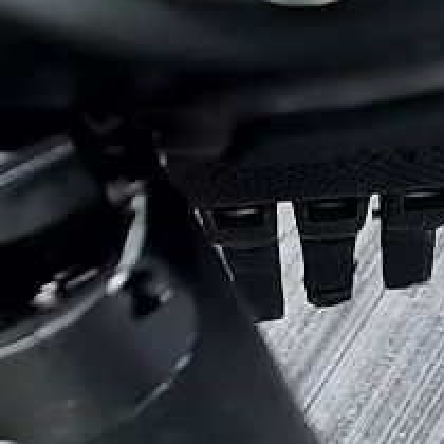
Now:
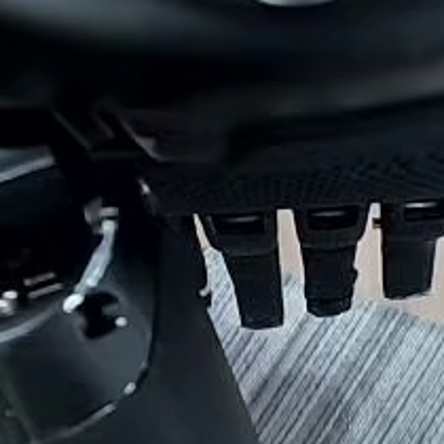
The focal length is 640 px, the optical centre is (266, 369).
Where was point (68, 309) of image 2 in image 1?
moved
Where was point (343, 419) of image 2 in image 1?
hidden
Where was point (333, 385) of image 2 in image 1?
hidden
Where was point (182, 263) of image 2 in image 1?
on the gripper
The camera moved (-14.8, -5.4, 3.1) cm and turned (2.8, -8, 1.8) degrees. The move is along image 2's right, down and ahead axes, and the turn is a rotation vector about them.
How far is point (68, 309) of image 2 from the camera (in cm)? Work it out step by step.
Same point in image 1: it moved, so can't triangulate
Depth ~ 5.8 cm
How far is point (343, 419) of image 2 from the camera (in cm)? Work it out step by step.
Same point in image 1: hidden, so can't triangulate
Depth ~ 59.0 cm
